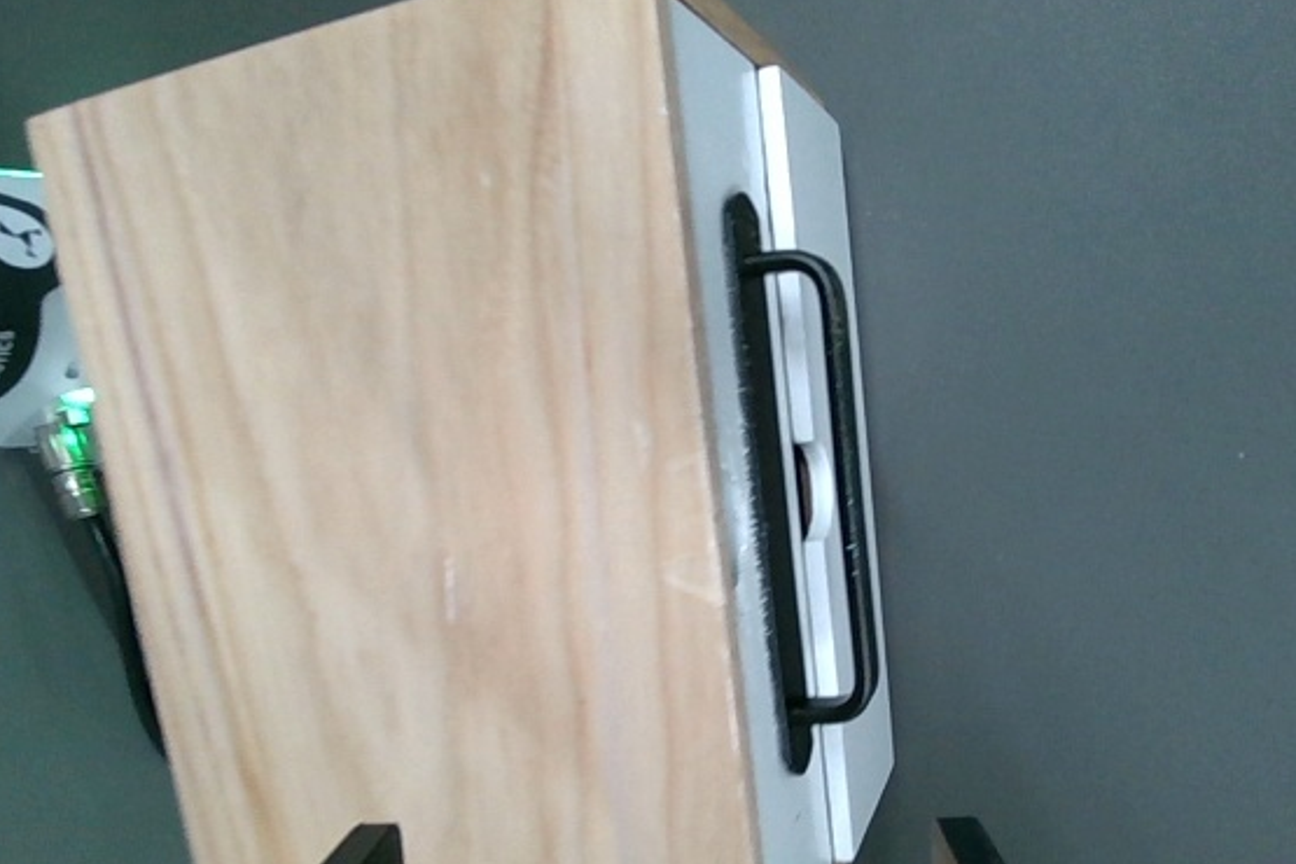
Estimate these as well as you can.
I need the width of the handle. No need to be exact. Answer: 36 millimetres
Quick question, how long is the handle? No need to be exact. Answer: 165 millimetres
